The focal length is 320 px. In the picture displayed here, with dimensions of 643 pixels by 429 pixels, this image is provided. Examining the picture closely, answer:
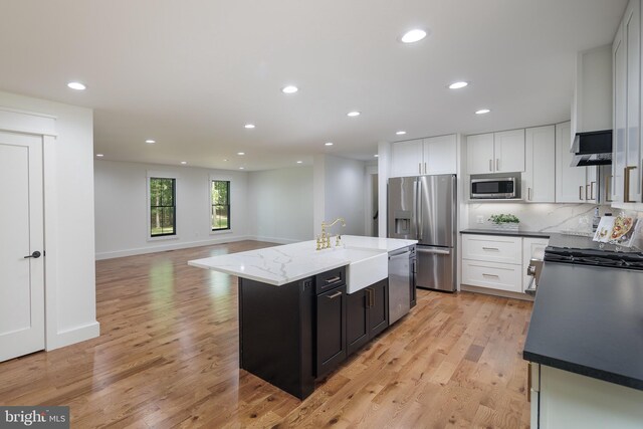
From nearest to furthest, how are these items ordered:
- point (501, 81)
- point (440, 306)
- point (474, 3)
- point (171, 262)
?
point (474, 3) → point (501, 81) → point (440, 306) → point (171, 262)

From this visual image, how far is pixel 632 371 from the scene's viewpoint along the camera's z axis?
0.77 meters

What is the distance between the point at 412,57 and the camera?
228cm

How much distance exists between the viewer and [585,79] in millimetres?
2203

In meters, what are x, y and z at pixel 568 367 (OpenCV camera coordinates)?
(0.64, 0.40, 0.83)

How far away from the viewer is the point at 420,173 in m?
5.20

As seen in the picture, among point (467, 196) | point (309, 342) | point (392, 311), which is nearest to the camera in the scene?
point (309, 342)

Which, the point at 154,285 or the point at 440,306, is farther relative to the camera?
the point at 154,285

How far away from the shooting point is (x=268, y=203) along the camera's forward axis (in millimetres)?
10695

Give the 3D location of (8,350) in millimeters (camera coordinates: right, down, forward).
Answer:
(-2835, 1229, 2887)

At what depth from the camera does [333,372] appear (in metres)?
2.61

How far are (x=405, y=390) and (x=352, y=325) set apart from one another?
24.8 inches

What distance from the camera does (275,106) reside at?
3.42 metres

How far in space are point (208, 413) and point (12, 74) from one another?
294 cm

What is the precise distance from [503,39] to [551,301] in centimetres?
164

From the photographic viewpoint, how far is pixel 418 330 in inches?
136

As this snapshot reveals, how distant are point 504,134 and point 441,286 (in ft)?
8.03

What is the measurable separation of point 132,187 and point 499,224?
8420 mm

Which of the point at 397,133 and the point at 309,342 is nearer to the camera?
the point at 309,342

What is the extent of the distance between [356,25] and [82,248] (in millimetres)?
3400

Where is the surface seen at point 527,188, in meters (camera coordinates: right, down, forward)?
(2.94, -0.37, 4.54)

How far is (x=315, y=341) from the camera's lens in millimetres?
2324

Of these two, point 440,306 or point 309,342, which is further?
point 440,306
